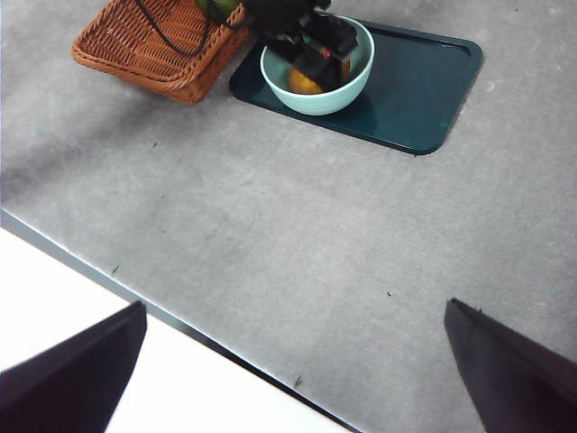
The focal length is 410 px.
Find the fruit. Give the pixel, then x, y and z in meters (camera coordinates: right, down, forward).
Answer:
[304, 83], at (0.009, -0.139, 0.430)

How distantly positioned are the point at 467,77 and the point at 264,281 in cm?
30.9

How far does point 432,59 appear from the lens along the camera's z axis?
1.530 ft

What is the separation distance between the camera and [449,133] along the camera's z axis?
42.1 centimetres

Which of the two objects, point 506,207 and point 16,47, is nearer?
point 506,207

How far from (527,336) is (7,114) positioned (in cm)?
66.6

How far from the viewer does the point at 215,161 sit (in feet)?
1.504

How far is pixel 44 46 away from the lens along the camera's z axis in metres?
0.615

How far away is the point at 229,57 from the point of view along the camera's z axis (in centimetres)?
51.9

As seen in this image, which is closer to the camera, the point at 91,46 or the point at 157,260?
the point at 157,260

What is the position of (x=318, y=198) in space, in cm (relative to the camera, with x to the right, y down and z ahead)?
(2.3, -1.7, 41.3)

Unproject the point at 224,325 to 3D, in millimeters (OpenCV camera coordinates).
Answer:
(-65, 100, 369)

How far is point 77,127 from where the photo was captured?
1.709 feet

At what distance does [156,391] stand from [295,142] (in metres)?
0.281

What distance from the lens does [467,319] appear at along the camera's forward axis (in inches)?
4.23

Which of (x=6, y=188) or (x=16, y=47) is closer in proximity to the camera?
(x=6, y=188)

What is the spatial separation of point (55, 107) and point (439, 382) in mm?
561

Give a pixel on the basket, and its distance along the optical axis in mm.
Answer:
(154, 41), 562 mm

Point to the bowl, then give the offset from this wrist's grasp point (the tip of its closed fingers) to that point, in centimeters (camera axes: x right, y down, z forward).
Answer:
(334,94), offset (3.7, -14.7, 27.0)

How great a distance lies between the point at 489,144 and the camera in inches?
16.03
